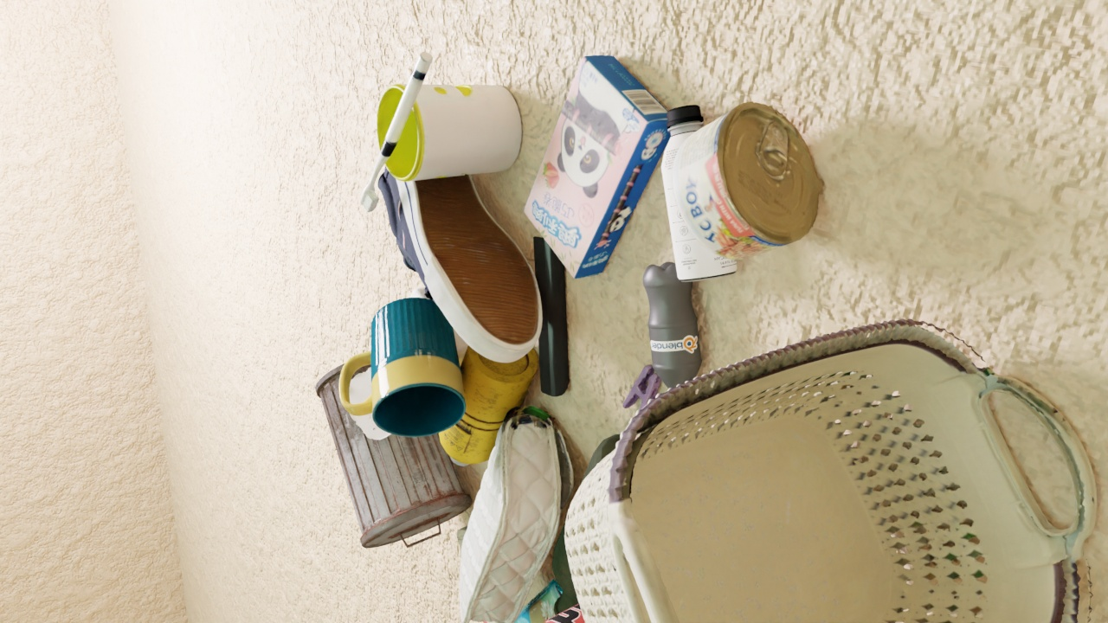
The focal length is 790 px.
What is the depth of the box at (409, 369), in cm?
86.4
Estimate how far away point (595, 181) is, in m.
0.61
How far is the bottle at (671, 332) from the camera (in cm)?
58.2
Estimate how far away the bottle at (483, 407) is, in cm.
79.8
